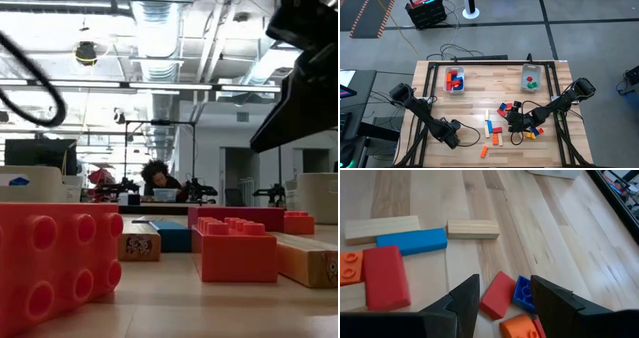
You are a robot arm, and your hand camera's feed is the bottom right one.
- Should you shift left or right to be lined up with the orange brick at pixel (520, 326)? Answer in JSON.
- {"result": "right"}
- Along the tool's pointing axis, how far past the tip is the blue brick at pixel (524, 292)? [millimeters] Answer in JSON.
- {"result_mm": 65}
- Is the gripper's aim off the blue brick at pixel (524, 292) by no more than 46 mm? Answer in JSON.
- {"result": false}
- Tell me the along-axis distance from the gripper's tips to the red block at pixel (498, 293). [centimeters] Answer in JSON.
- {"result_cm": 5.7}
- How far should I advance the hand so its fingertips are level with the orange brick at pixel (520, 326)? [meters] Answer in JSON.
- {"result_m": 0.033}
